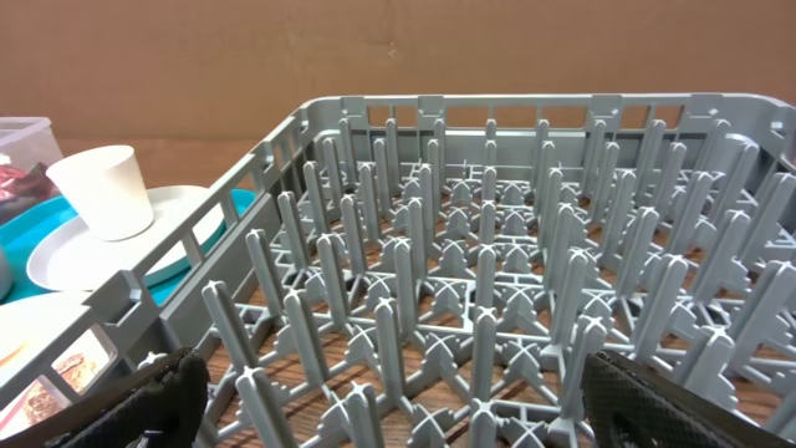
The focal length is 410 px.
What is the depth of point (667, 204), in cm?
37.2
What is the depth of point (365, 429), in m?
0.179
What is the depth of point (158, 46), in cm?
63.3
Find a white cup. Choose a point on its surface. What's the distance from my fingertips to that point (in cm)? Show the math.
Where the fingertips would meet: at (393, 370), depth ≈ 9.5 cm
White cup: at (95, 176), depth ≈ 38.8 cm
Ahead = object depth - fingertip depth = 38.8 - 9.5 = 29.3 cm
Right of the fingertips ≈ -29.0 cm
Down from the fingertips ≈ -7.9 cm
Distance = √(ahead² + right² + down²) = √(29.3² + (-29.0)² + (-7.9)²) = 42.0 cm
